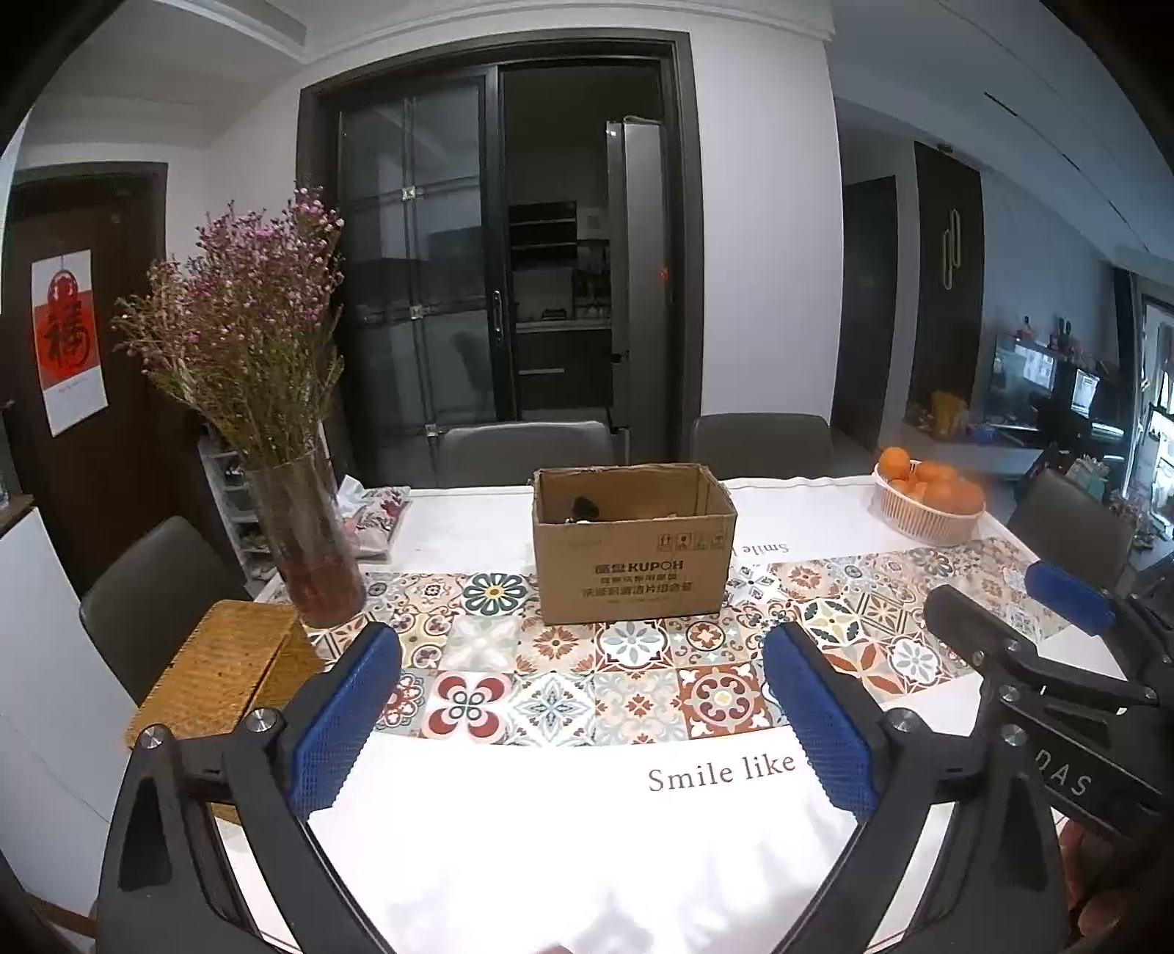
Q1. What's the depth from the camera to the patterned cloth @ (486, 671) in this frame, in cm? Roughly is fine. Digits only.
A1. 49

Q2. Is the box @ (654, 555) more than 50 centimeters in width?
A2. no

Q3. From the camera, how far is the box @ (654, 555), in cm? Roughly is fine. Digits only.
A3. 51

